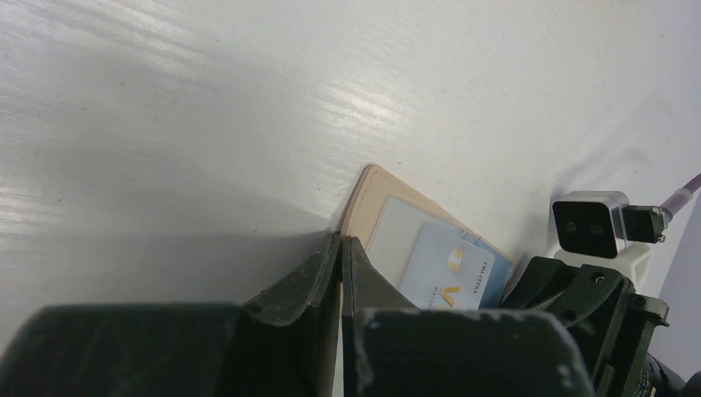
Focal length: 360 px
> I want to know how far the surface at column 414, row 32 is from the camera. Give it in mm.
150
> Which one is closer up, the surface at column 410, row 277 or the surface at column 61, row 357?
surface at column 61, row 357
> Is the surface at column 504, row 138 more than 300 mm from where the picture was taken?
No.
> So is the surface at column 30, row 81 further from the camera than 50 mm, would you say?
Yes.
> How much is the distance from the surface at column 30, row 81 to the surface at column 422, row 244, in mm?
158
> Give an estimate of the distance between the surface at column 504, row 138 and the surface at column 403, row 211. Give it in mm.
85
